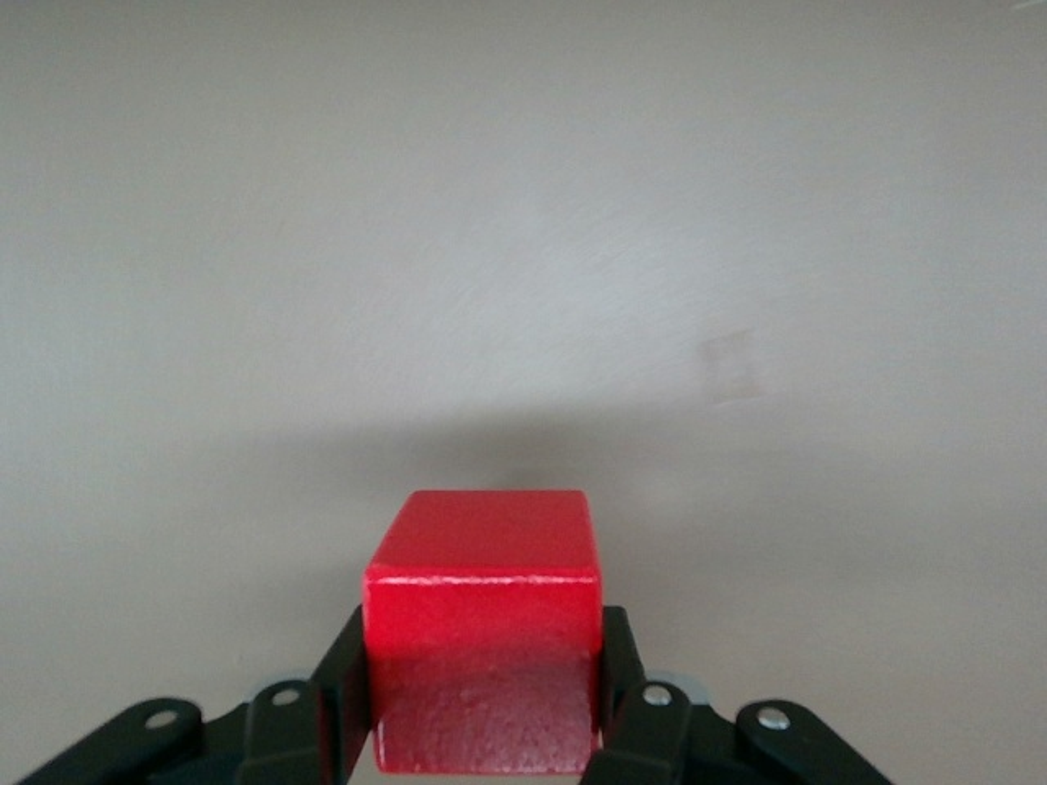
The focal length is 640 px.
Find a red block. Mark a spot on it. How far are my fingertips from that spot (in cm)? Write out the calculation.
Where the fingertips would meet: at (488, 639), depth ≈ 16.4 cm
Red block: at (481, 579), depth ≈ 12.5 cm
Forward = object depth - fingertip depth = 12.5 - 16.4 = -3.9 cm
Right of the fingertips ≈ 0.1 cm
Down from the fingertips ≈ -2.7 cm
Distance = √(forward² + right² + down²) = √((-3.9)² + 0.1² + (-2.7)²) = 4.7 cm
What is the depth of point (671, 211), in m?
0.267
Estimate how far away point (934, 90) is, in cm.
26.4
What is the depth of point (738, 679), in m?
0.275
